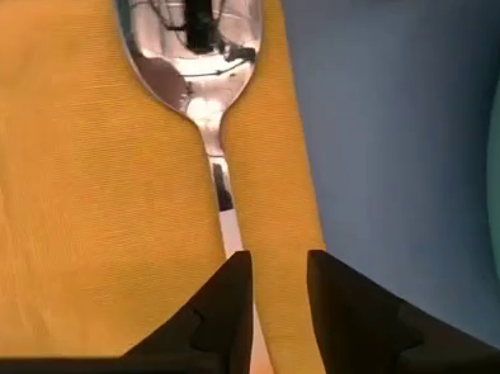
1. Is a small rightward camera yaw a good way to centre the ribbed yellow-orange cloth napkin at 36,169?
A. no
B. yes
A.
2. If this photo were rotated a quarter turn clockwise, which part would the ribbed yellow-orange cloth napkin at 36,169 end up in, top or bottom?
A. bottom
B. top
B.
